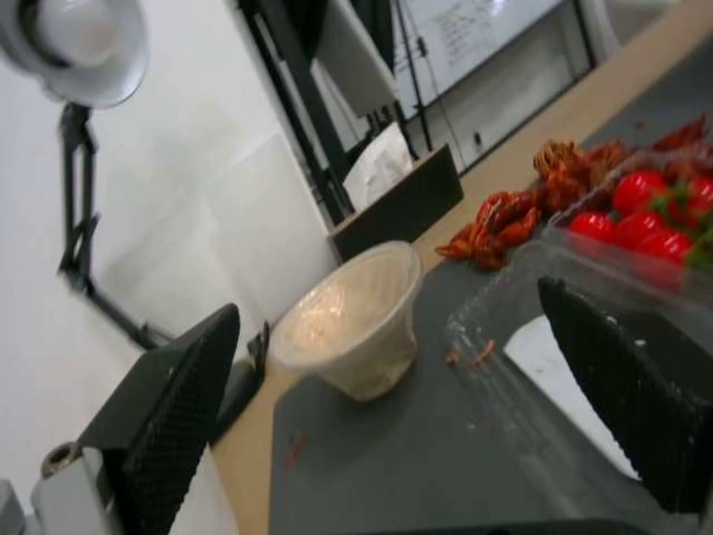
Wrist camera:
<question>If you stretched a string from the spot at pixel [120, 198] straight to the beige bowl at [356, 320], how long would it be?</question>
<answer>0.521 metres or so.</answer>
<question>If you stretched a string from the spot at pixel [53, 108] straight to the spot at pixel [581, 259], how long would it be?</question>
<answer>0.813 metres or so.</answer>
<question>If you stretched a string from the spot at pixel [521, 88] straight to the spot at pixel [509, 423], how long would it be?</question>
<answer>2.897 metres or so.</answer>
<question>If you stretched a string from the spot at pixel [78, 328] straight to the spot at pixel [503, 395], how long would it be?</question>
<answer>0.777 metres or so.</answer>
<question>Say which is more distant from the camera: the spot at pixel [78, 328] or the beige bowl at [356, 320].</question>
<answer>That's the spot at pixel [78, 328].</answer>
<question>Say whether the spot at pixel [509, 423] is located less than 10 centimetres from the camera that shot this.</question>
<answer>No</answer>
